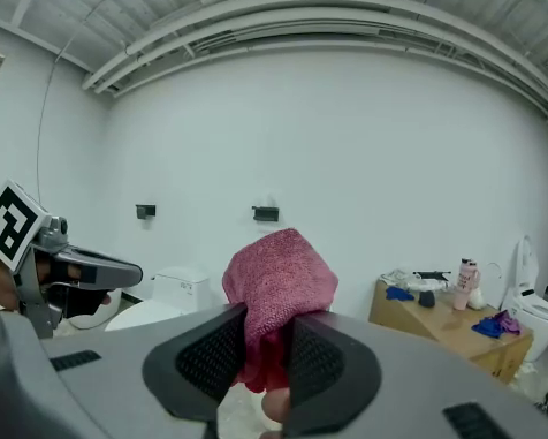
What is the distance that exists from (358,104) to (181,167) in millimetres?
1366

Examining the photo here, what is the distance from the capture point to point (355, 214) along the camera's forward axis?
40.38 inches

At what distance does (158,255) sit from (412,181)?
6.543 feet

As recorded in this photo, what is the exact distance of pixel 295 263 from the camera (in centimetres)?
10.5

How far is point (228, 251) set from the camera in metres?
1.183

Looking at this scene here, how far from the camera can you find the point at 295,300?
3.74 inches

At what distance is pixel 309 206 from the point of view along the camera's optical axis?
3.537ft

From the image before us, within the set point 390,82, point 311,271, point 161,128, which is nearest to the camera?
point 311,271

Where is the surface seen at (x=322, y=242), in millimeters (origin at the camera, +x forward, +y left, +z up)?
(1068, -308, -144)

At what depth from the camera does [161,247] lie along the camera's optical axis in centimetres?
129.4

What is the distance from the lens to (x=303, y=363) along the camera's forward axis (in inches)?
3.07

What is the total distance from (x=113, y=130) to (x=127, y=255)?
1.432 metres

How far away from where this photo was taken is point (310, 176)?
3.509 feet

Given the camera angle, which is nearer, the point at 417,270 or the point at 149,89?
the point at 417,270

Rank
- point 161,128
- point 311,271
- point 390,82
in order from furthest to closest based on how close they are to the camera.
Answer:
point 161,128 → point 390,82 → point 311,271

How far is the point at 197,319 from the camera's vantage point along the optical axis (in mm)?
78

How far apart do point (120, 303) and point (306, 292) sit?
7.137ft

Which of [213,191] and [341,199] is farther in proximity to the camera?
[213,191]

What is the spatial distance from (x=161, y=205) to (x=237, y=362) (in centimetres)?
151.6

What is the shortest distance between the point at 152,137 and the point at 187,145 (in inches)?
17.63

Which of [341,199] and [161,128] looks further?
[161,128]

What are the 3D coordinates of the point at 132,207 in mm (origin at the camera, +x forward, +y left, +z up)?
(1354, 1323, 116)

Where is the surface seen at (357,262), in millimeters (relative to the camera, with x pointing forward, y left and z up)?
(1028, -529, -267)
